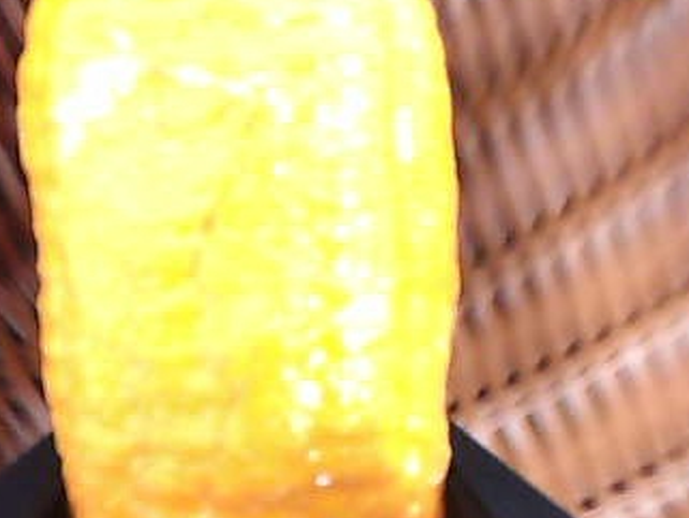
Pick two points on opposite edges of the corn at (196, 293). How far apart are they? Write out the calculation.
Real size ≈ 4.2 cm
Endpoints: (36, 297), (457, 288)
Size in the image = √((457 − 36)² + (297 − 288)²) = 421 px
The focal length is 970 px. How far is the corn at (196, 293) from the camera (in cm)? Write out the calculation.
Distance = focal length × real size / size in the image = 970 × 4.2 / 421 = 9.7 cm
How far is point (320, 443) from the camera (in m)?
0.091
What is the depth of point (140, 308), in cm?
9.2
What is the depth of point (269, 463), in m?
0.092
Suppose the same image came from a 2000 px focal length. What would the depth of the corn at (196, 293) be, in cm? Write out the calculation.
Distance = focal length × real size / size in the image = 2000 × 4.2 / 421 = 20.0 cm
